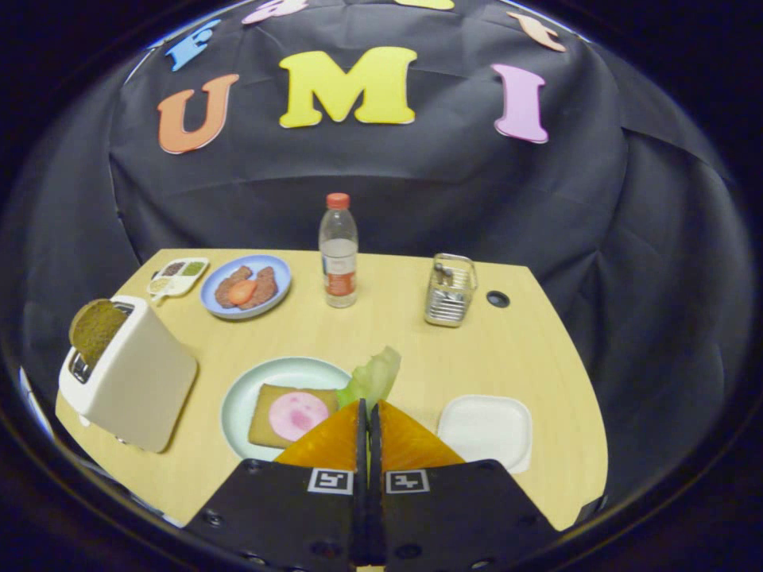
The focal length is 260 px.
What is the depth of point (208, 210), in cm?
65.2
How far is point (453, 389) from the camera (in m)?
0.334
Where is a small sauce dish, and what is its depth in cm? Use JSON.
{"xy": [177, 275], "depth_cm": 51.9}
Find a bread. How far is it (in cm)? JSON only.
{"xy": [265, 414], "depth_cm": 27.0}
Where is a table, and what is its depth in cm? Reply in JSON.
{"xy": [557, 381], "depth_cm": 32.5}
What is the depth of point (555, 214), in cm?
62.2
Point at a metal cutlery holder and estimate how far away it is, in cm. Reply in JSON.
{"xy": [450, 291], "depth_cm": 40.3}
